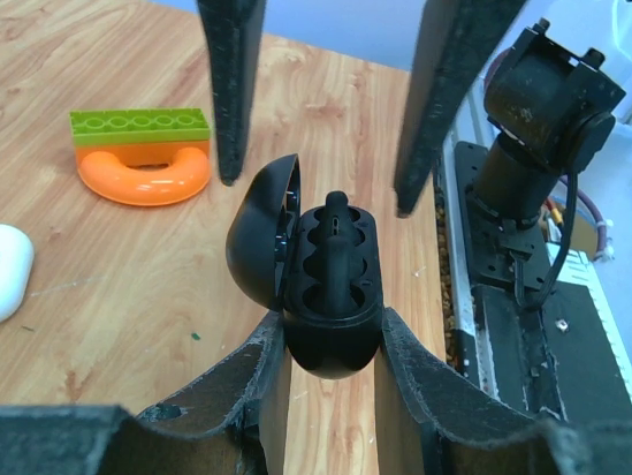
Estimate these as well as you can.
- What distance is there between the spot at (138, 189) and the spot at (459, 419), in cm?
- 32.3 centimetres
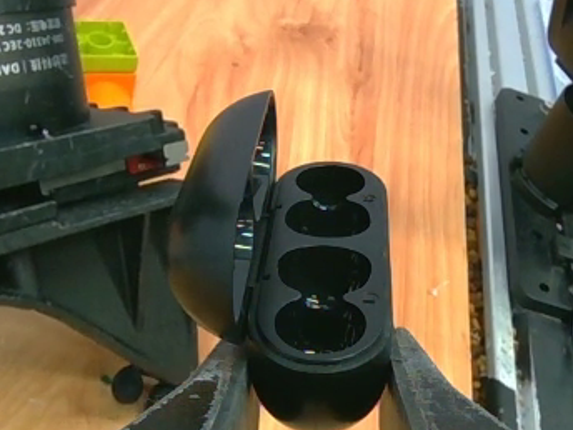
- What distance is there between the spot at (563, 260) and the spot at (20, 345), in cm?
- 27.9 centimetres
